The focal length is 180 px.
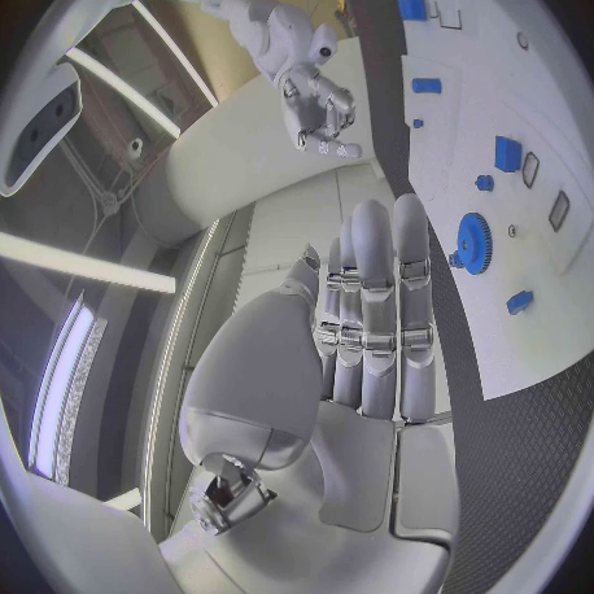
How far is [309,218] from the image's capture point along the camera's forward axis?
4.095 feet

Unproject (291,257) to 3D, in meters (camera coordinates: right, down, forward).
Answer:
(-0.040, -0.214, 1.192)

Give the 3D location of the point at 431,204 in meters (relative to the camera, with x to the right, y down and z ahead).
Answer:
(0.236, -0.132, 0.243)

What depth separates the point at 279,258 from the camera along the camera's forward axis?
4.023 feet

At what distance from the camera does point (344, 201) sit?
1.16 metres

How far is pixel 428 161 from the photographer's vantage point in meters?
0.20

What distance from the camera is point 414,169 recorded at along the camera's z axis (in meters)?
0.27

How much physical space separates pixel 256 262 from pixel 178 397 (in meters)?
1.26

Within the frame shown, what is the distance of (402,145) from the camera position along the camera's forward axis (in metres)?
0.29

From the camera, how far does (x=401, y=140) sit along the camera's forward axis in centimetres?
28.8

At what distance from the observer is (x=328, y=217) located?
118.4cm

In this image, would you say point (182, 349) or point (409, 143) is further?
point (182, 349)

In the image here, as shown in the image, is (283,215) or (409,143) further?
(283,215)

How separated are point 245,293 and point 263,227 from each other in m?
0.49

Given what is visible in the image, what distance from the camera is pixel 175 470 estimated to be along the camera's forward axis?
3.566 feet

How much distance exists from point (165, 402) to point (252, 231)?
1.45m

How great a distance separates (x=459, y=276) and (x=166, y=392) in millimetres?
1884

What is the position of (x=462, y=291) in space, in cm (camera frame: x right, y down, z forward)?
(24.8, -0.8, 19.6)

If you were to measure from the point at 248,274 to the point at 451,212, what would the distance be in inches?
48.55

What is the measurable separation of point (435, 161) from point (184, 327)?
6.299ft
